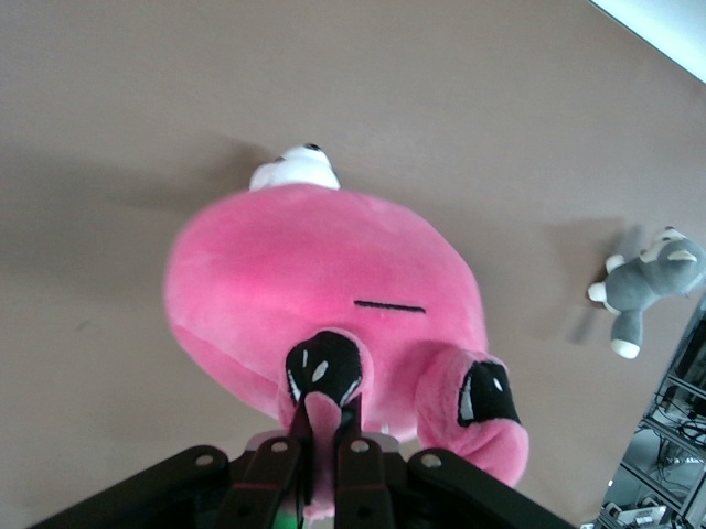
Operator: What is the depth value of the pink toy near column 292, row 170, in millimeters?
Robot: 454
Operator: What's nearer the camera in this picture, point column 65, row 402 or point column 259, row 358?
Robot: point column 259, row 358
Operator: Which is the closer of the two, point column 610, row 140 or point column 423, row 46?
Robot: point column 423, row 46
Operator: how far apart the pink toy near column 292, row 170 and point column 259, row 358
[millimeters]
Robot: 309
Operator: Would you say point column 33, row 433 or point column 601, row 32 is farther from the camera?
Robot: point column 601, row 32
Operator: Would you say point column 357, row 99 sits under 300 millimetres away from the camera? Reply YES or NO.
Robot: NO.
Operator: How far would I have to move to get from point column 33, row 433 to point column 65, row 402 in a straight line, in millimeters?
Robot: 57
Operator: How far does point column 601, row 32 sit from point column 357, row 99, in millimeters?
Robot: 482
